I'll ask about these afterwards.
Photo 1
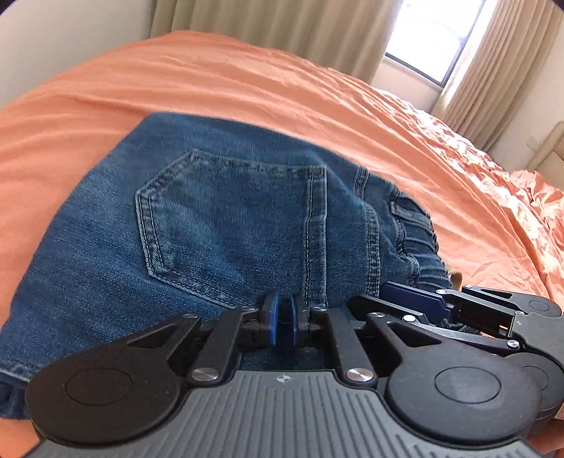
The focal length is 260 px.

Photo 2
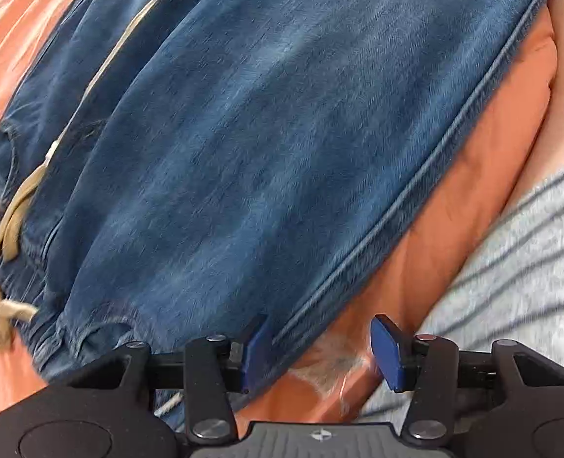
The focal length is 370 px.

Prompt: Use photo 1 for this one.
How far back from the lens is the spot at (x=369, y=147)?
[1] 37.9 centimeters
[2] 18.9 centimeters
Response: 1

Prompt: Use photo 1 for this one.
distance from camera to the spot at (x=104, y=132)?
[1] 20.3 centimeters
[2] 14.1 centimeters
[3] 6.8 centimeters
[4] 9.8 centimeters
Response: 1

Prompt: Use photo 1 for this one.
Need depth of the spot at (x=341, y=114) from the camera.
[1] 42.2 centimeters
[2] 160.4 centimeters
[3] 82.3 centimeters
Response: 1

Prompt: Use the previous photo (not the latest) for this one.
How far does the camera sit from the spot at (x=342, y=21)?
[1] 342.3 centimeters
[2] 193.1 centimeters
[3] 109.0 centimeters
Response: 3

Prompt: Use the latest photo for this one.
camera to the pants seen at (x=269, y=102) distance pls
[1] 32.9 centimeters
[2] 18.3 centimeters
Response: 2

